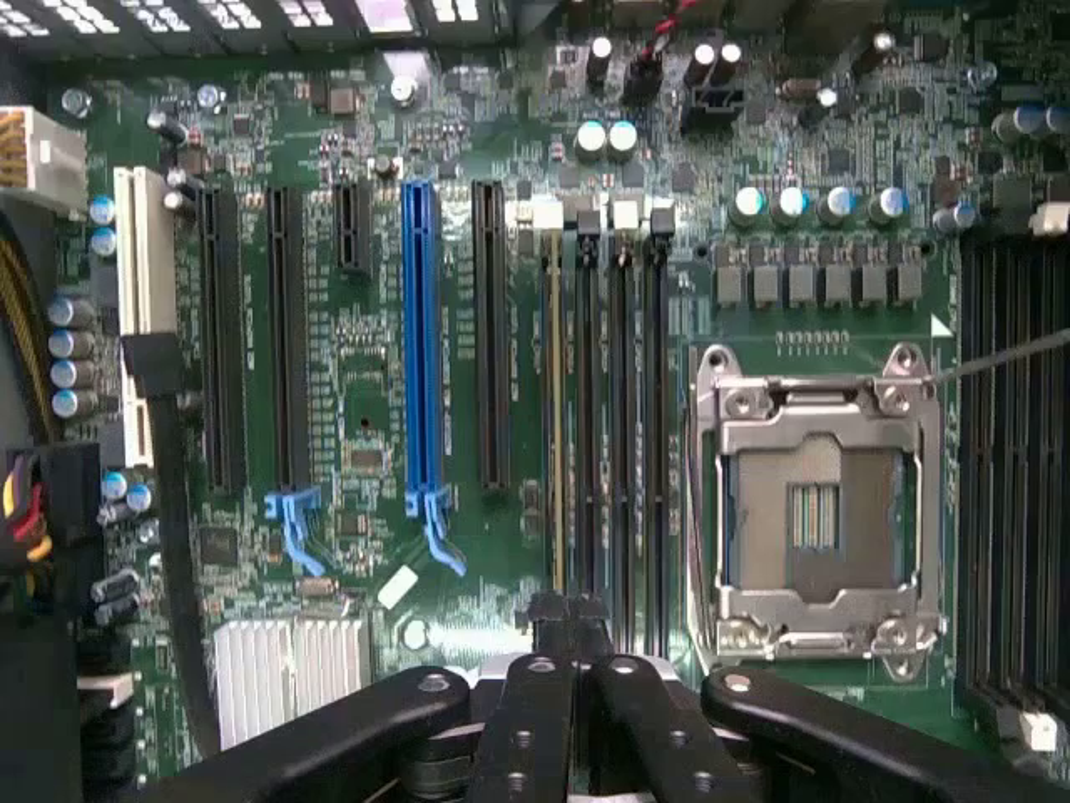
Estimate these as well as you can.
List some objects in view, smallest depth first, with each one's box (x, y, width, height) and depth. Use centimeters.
cylindrical capacitor: [851, 30, 45, 49]; 18.2 cm
cylindrical capacitor: [797, 87, 41, 40]; 18.4 cm
cylindrical capacitor: [682, 43, 35, 44]; 18.5 cm
cylindrical capacitor: [585, 37, 27, 50]; 18.5 cm
cylindrical capacitor: [991, 105, 54, 39]; 18.7 cm
cylindrical capacitor: [868, 187, 40, 39]; 18.8 cm
cylindrical capacitor: [818, 186, 36, 40]; 18.8 cm
cylindrical capacitor: [771, 186, 37, 42]; 18.9 cm
cylindrical capacitor: [145, 110, 44, 36]; 18.9 cm
cylindrical capacitor: [729, 186, 37, 42]; 18.9 cm
cylindrical capacitor: [609, 120, 30, 42]; 18.9 cm
cylindrical capacitor: [573, 120, 34, 42]; 19.0 cm
black expansion slot: [268, 187, 43, 301]; 19.3 cm
black expansion slot: [471, 181, 41, 309]; 19.4 cm
cylindrical capacitor: [47, 294, 48, 34]; 19.6 cm
cylindrical capacitor: [48, 330, 47, 30]; 19.7 cm
cylindrical capacitor: [50, 360, 47, 30]; 19.7 cm
silver CPU socket: [690, 343, 255, 338]; 19.7 cm
cylindrical capacitor: [52, 390, 47, 30]; 19.7 cm
black expansion slot: [197, 187, 50, 307]; 19.8 cm

